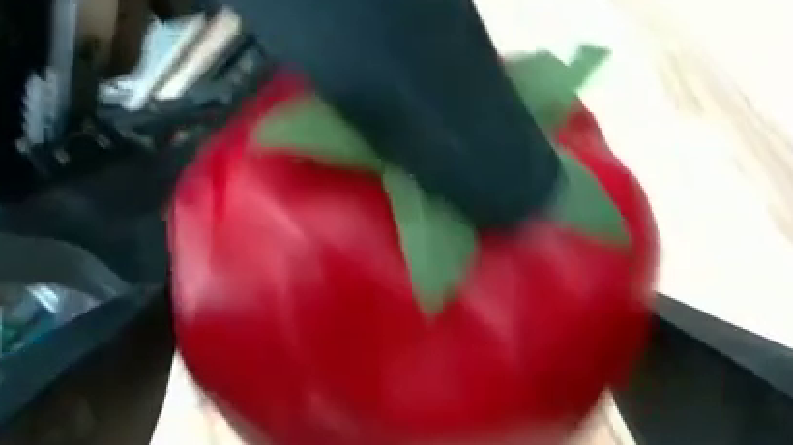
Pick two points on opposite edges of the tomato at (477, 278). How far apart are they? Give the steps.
True size ~ 6.1 cm
Opposite edges: (175, 299), (656, 266)
Apparent size = sqrt((656 - 175)**2 + (299 - 266)**2) = 482 px
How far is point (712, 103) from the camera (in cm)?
28.4
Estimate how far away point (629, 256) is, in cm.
7.7
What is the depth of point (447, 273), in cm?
7.1
